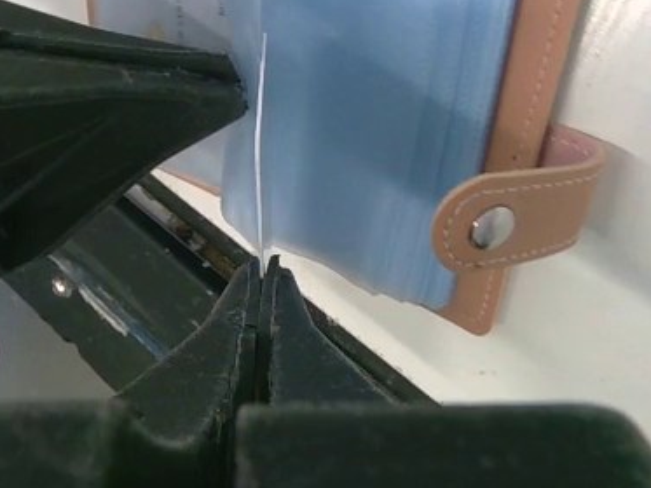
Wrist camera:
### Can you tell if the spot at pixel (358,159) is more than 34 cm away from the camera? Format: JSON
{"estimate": false}

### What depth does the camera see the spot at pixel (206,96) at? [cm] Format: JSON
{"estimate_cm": 17.6}

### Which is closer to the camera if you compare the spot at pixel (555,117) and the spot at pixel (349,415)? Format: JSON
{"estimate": "spot at pixel (349,415)"}

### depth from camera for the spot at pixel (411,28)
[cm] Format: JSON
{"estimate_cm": 15.0}

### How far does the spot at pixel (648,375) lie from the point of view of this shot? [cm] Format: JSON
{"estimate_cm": 16.6}

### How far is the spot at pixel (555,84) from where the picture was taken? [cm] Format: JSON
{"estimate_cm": 14.2}

